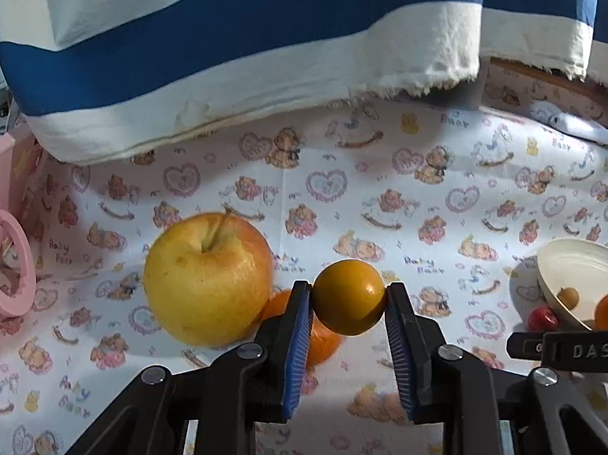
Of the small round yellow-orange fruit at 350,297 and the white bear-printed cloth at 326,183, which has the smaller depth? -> small round yellow-orange fruit
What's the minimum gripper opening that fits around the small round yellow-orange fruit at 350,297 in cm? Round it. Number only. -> 3
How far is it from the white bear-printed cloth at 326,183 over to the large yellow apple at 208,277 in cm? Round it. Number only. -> 15
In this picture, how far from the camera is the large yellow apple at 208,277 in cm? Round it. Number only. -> 16
